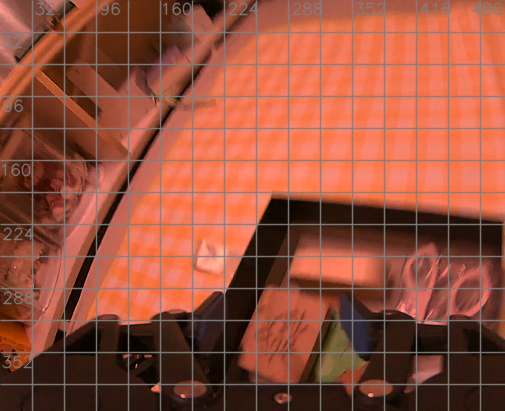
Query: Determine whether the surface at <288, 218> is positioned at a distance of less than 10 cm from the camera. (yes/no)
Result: no
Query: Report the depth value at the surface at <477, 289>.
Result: 18.2 cm
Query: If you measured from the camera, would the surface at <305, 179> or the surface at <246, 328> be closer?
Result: the surface at <246, 328>
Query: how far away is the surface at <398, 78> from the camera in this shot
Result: 37.4 cm
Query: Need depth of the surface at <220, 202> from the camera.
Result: 39.4 cm
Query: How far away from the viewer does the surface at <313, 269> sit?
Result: 24.2 cm
